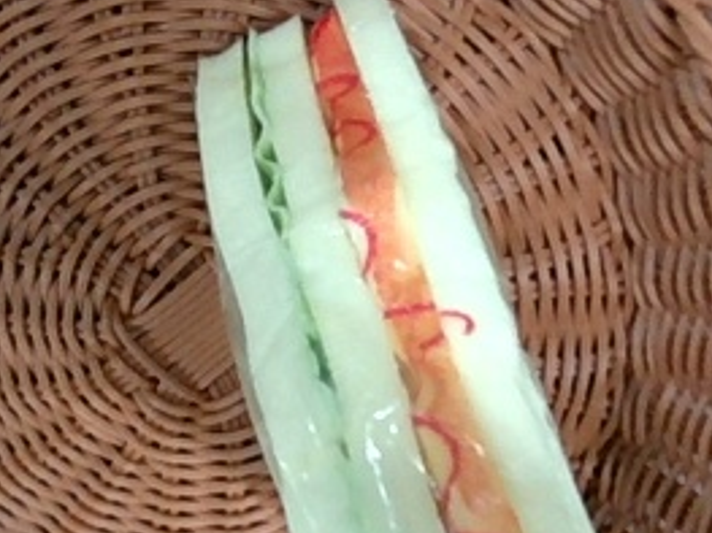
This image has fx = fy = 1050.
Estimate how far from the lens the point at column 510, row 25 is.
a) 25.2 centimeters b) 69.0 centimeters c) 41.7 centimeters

a

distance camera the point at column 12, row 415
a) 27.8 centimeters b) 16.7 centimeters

a

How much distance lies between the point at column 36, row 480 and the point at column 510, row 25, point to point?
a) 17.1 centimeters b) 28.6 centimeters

a

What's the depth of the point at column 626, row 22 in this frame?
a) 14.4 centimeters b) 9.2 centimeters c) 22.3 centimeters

c

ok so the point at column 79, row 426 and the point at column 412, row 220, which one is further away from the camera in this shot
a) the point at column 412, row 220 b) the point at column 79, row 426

b

